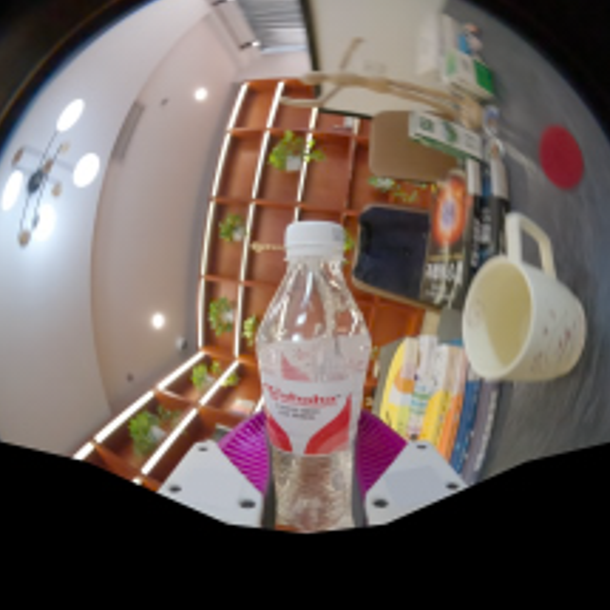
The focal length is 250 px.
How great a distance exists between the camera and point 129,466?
0.999m

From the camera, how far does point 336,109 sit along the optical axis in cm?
103.4

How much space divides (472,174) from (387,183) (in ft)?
6.651

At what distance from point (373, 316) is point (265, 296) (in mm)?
1121

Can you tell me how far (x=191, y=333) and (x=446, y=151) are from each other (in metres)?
2.751

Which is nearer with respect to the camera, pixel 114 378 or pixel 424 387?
pixel 424 387

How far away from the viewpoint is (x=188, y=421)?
5.102 ft

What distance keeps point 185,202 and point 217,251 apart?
2.086 feet

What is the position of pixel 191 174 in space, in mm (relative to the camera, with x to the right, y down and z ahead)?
(-1084, -1248, 1947)

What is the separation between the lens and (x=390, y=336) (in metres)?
2.471

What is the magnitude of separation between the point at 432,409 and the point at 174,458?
5.665ft

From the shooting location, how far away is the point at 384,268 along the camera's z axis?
2.978 ft

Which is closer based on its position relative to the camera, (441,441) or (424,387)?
(441,441)

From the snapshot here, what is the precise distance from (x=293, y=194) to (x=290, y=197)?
0.040 meters

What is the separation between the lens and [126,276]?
1520mm

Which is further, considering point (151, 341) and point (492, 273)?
point (151, 341)

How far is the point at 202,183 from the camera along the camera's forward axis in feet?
7.101

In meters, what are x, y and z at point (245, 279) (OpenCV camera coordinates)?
(-0.606, -0.262, 2.472)

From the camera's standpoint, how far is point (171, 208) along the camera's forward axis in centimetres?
184.9

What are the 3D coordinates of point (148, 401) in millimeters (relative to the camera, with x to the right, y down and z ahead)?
(-1297, 793, 1638)

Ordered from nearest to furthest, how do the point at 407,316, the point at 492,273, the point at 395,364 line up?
the point at 492,273 < the point at 395,364 < the point at 407,316

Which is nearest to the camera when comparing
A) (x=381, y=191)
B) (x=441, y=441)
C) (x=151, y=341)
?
(x=441, y=441)

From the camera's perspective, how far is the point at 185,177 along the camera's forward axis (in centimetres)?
188.8
